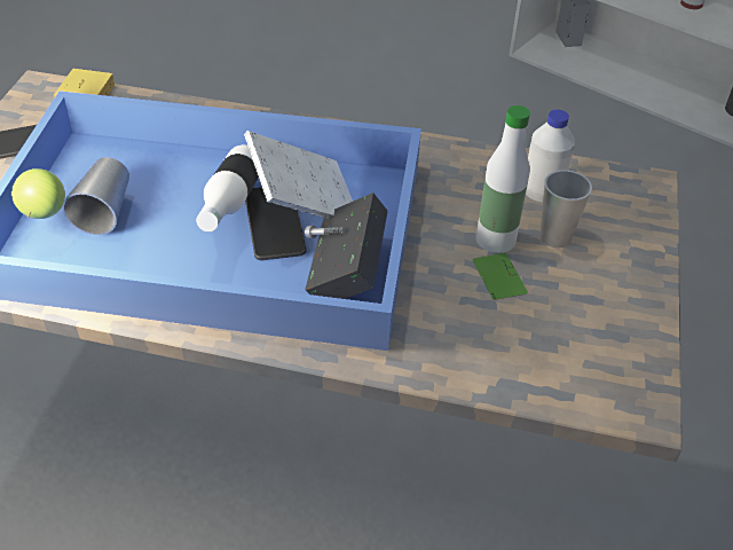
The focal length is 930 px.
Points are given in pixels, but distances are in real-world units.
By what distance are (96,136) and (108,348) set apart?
824 millimetres

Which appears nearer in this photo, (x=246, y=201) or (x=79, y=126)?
(x=246, y=201)

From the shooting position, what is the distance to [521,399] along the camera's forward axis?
1198 millimetres

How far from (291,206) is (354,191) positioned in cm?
18.4

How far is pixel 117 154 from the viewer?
1521 mm

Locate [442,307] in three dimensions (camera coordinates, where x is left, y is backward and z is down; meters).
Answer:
(-0.106, -1.306, 0.046)

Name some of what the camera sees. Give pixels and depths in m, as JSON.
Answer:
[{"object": "cup", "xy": [560, 209], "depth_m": 1.339}, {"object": "phone", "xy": [273, 228], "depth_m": 1.393}, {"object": "bottle", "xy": [228, 187], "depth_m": 1.322}]

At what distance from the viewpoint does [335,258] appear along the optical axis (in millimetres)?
1283

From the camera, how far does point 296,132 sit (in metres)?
1.50

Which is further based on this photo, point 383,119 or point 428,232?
point 383,119

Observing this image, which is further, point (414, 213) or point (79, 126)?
point (79, 126)

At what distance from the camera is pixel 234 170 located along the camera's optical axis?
1361mm

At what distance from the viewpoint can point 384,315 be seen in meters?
1.20

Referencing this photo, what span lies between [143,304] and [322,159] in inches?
14.59

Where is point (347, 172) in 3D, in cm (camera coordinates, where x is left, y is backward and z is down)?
(3.1, -150.6, -16.6)

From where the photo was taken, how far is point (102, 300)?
4.125 feet

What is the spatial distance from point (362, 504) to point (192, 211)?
0.84m

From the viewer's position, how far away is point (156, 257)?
1.35 metres
